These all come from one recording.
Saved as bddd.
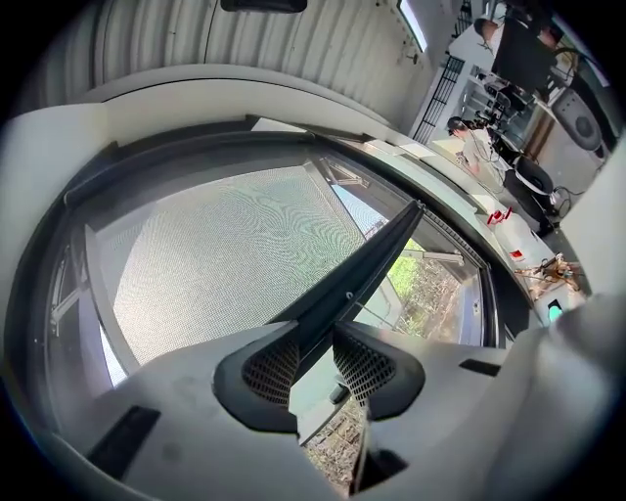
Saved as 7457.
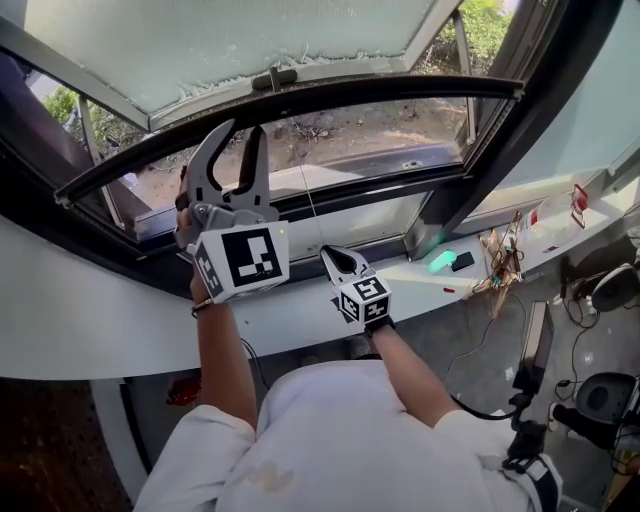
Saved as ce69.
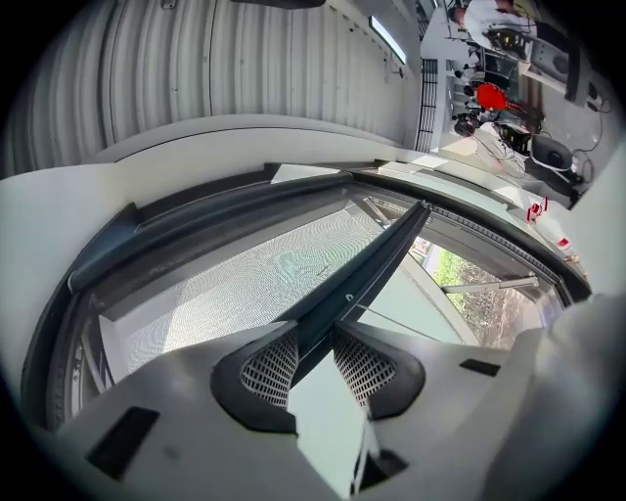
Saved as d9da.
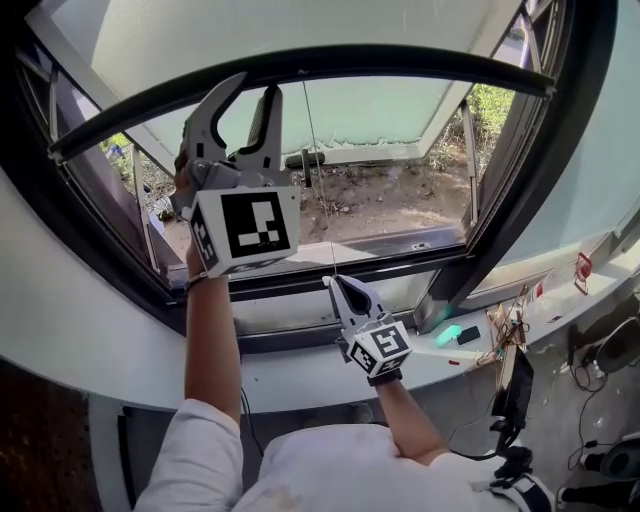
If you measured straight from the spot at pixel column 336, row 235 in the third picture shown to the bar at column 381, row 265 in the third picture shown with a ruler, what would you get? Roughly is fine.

33cm

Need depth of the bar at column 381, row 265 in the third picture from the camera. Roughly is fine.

16cm

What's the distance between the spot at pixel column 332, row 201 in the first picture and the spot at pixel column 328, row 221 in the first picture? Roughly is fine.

9cm

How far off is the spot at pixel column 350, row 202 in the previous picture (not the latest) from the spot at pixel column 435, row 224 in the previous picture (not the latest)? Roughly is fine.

30cm

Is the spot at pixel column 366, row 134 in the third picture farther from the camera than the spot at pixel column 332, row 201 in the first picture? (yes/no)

yes

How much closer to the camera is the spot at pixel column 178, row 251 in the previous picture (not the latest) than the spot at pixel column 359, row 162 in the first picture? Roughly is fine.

24cm

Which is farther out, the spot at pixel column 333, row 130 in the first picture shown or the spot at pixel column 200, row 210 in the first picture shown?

the spot at pixel column 333, row 130 in the first picture shown

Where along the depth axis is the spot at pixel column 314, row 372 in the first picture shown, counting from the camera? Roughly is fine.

34cm

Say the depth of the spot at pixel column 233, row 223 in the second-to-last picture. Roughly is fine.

30cm

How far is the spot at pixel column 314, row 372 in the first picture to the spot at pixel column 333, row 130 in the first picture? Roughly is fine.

207cm

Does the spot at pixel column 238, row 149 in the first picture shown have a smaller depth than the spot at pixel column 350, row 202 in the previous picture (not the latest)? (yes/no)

yes

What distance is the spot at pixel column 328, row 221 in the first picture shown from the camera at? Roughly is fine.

56cm

